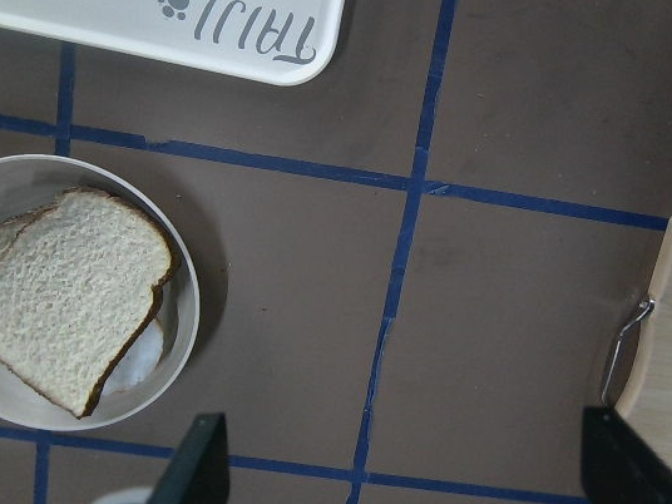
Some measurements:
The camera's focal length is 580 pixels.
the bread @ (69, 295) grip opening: 10.8cm
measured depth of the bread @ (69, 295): 39.4cm
